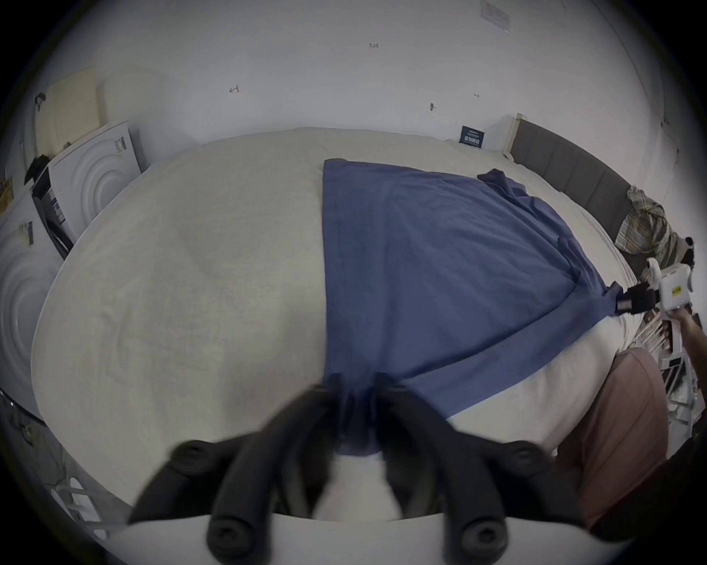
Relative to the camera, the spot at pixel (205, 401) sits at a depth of 12.5 cm.
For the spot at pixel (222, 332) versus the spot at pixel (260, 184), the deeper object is the spot at pixel (260, 184).
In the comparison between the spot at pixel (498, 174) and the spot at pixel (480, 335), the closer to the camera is the spot at pixel (480, 335).
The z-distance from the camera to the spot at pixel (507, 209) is 34.4 cm.
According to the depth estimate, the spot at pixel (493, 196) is 36.6 cm from the camera.
